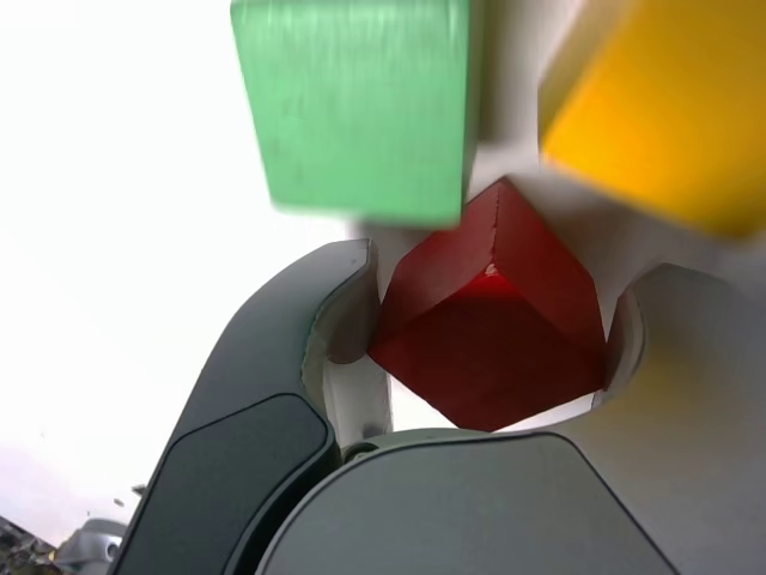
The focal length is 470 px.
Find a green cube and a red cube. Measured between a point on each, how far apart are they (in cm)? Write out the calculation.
Green cube: at (363, 86), depth ≈ 8.0 cm
Red cube: at (491, 330), depth ≈ 9.9 cm
Difference in the image plane ≈ 5.1 cm
Depth difference = 9.9 - 8.0 = 1.9 cm
Straight-line distance = √(difference in the image plane² + depth difference²) = √(5.1² + 1.9²) = 5.4 cm
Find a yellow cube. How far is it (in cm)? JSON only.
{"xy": [652, 90], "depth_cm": 6.7}
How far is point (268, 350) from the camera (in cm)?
8.4
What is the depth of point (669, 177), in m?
0.074
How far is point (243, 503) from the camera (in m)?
0.061
